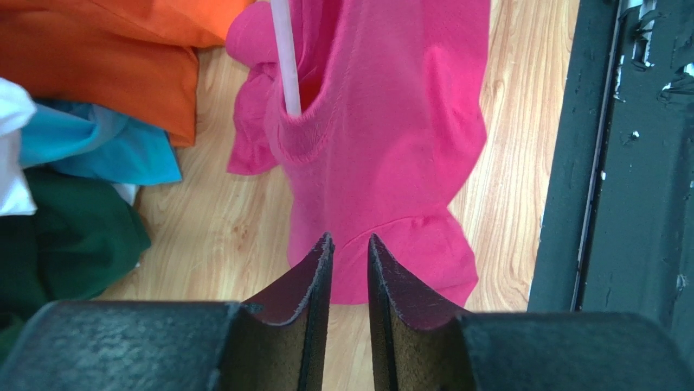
The surface at (81, 224) closer than 21 centimetres to the lens? Answer yes or no. -> No
The surface at (42, 178) closer than 20 centimetres to the lens? Answer yes or no. -> No
The surface at (39, 80) closer than 20 centimetres to the lens? Answer yes or no. -> No
The surface at (122, 123) closer than 70 centimetres to the lens? Answer yes or no. -> Yes
The surface at (258, 313) closer than 11 centimetres to the lens? Answer yes or no. -> Yes
